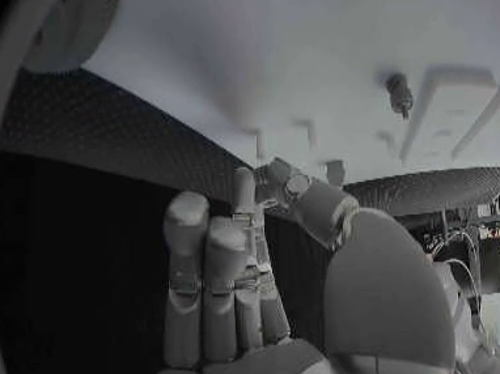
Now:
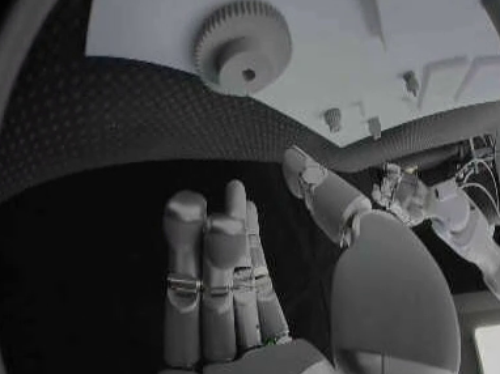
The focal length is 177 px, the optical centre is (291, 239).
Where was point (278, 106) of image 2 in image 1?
[158, 103]
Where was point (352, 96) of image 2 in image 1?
[293, 105]
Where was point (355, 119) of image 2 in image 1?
[306, 157]
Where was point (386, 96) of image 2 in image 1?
[356, 122]
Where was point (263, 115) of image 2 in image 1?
[148, 119]
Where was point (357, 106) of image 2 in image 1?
[306, 131]
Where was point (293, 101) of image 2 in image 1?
[181, 96]
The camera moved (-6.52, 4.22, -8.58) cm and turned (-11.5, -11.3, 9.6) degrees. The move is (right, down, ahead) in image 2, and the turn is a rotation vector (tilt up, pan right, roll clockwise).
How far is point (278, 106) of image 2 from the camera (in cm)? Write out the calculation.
Same point in image 1: (158, 103)
Lens distortion: too large to triangulate
Depth by eye ≈ 16.7 cm
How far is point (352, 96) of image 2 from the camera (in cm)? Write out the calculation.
Same point in image 1: (293, 105)
Lens distortion: too large to triangulate
Depth by eye ≈ 17.5 cm
